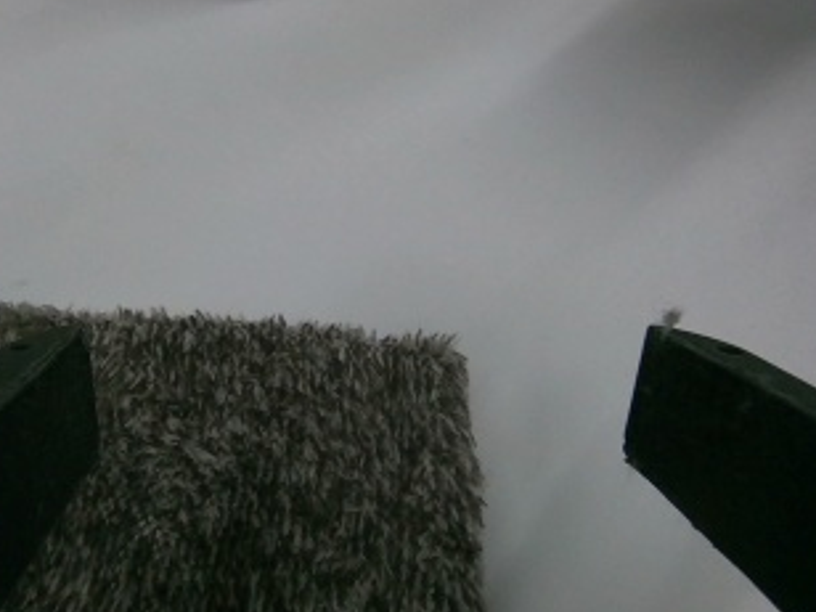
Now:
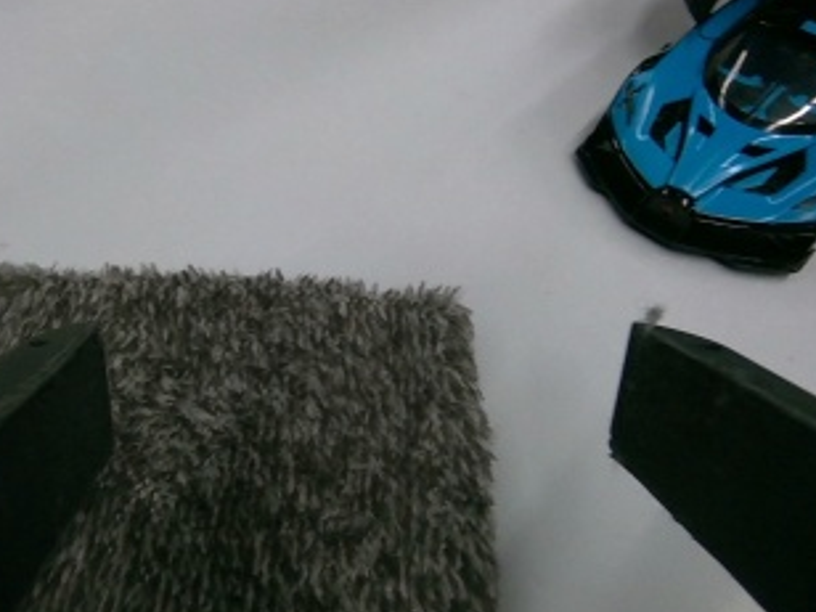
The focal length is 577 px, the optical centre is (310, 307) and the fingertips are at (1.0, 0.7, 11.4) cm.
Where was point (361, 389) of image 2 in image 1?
[358, 434]
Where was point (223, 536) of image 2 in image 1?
[220, 575]
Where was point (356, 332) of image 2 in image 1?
[354, 377]
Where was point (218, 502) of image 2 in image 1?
[216, 541]
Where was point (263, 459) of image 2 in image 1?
[261, 501]
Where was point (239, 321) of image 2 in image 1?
[242, 365]
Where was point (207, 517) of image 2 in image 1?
[206, 556]
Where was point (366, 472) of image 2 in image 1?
[360, 515]
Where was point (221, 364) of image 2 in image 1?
[224, 406]
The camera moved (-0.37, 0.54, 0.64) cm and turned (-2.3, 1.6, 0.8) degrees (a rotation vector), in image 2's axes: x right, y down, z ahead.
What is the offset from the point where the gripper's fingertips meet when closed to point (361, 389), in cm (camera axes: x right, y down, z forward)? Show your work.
Match in image 1: (358, 434)
Lens distortion: small
Corrected for the turn = (358, 434) rotated by (2.3, -1.6, -0.8) degrees = (343, 409)
Disparity in y = 409 - 389 = 20 px
Pixels from centre = 409 - 307 = 102 px
Depth = (focal length * move down - pixels from centre * move ahead) / disparity = (577 * 0.54 - 102 * 0.64) / 20 = (311.58 - 65.28) / 20 = 246.3 / 20 = 12.3 cm
Right of the camera = (x - centre x) * depth / focal length = (361 - 310) * 12.3 / 577 = 1.1 cm
Down from the camera = (y - centre y) * depth / focal length = (389 - 307) * 12.3 / 577 = 1.7 cm
From the fingertips = (right, down, depth) - fingertips = (1.1, 1.7, 12.3) - (1.0, 0.7, 11.4) = (0.1, 1.0, 0.9) cm
Between the fingers? maybe
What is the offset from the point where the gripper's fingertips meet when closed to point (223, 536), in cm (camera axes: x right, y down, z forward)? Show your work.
Match in image 1: (220, 575)
Lens distortion: small
Corrected for the turn = (220, 575) rotated by (2.3, -1.6, -0.8) degrees = (209, 550)
Disparity in x = 209 - 223 = -14 px
Pixels from centre = 209 - 310 = -101 px
Depth = (focal length * move right - pixels from centre * move ahead) / disparity = (577 * (-0.37) - (-101) * 0.64) / (-14) = (-213.49 - (-64.64)) / (-14) = -148.85 / (-14) = 10.6 cm
Right of the camera = (x - centre x) * depth / focal length = (223 - 310) * 10.6 / 577 = -1.6 cm
Down from the camera = (y - centre y) * depth / focal length = (536 - 307) * 10.6 / 577 = 4.2 cm
From the fingertips = (right, down, depth) - fingertips = (-1.6, 4.2, 10.6) - (1.0, 0.7, 11.4) = (-2.6, 3.5, -0.8) cm
Between the fingers? no
